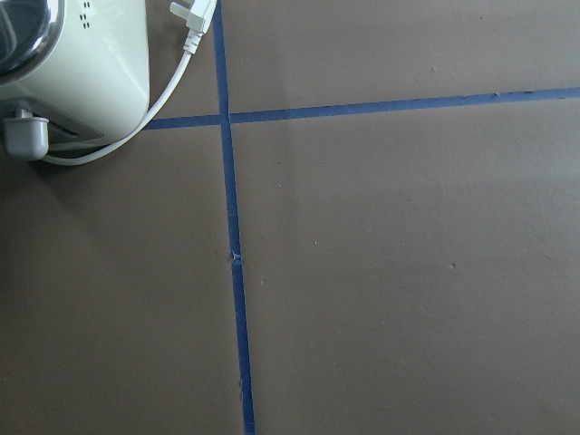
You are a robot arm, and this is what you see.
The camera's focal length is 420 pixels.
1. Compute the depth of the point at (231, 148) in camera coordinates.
40.1 centimeters
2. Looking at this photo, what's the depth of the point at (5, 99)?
24.5 centimeters
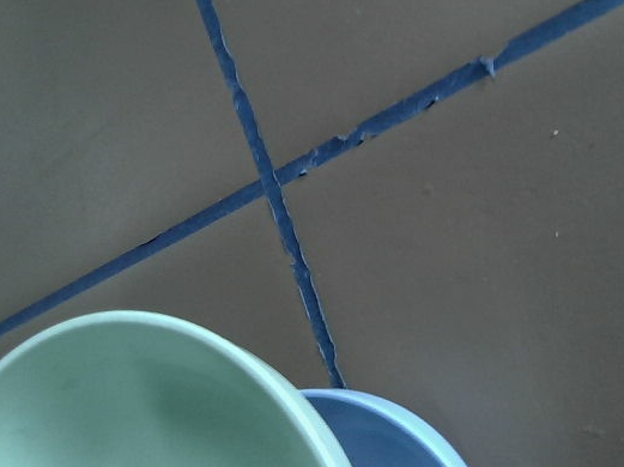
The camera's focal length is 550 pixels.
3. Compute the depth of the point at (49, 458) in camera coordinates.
19.6 centimeters
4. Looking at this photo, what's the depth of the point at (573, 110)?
23.4 centimeters
